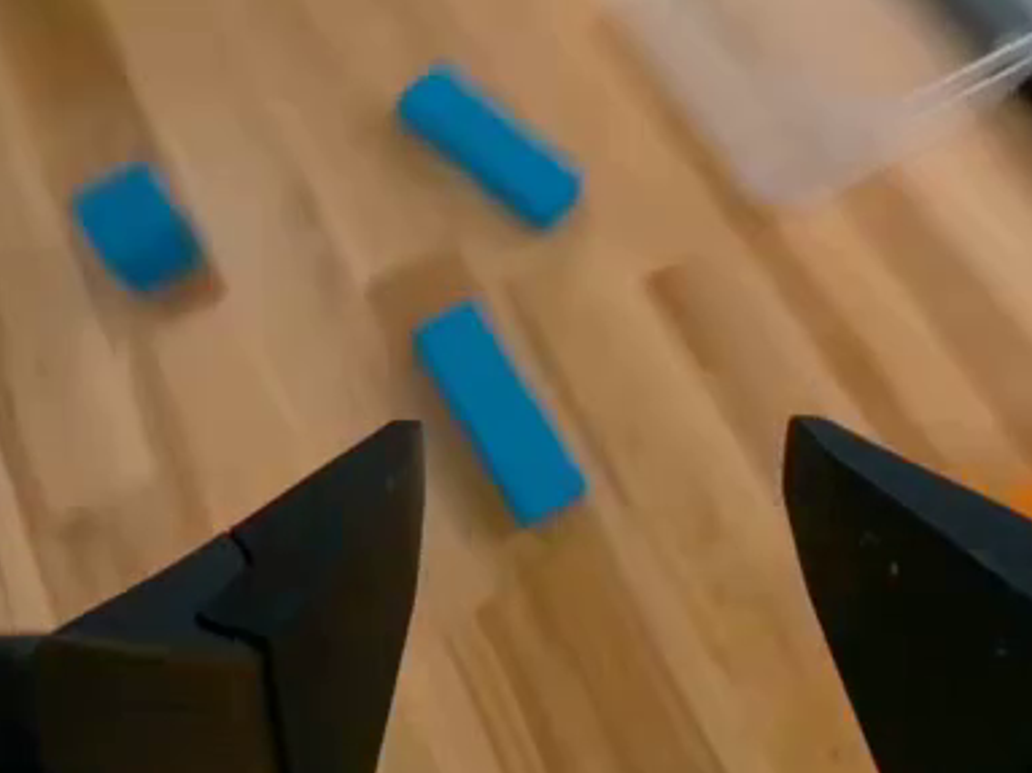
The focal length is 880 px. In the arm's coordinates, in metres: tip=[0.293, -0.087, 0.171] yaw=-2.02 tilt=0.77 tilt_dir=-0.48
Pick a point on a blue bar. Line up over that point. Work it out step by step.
Blue bar: at (502, 410)
Going straight down, the gripper lands at: (548, 592)
Offset right in the picture ~ -0.016 m
Offset up in the picture ~ 0.056 m
Picture right, in the arm's axes = (cos(yaw), sin(yaw)) = (cos(-2.02), sin(-2.02)) = (-0.434, -0.901)
Picture up, in the arm's axes = (-sin(yaw), cos(yaw)) = (0.901, -0.434)
Move = offset right * picture right + offset up * picture up = -0.016 * (-0.434, -0.901) + 0.056 * (0.901, -0.434) = (0.057, -0.010) m
Target = tip + move = (0.293, -0.087) + (0.057, -0.010) = (0.350, -0.097) m
Length of the move = sqrt(0.057**2 + (-0.010)**2) = 0.058 m
Lined up to begin with (within 0.02 m)? 0.058 >= 0.02, so no
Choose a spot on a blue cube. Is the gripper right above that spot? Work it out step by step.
Blue cube: at (141, 230)
Going straight down, the gripper lands at: (548, 592)
Offset right in the picture ~ -0.138 m
Offset up in the picture ~ 0.112 m
Picture right, in the arm's axes = (cos(yaw), sin(yaw)) = (cos(-2.02), sin(-2.02)) = (-0.434, -0.901)
Picture up, in the arm's axes = (-sin(yaw), cos(yaw)) = (0.901, -0.434)
Move = offset right * picture right + offset up * picture up = -0.138 * (-0.434, -0.901) + 0.112 * (0.901, -0.434) = (0.161, 0.076) m
Target = tip + move = (0.293, -0.087) + (0.161, 0.076) = (0.454, -0.011) m
Length of the move = sqrt(0.161**2 + 0.076**2) = 0.178 m
Lined up (within 0.02 m)? 0.178 >= 0.02, so no
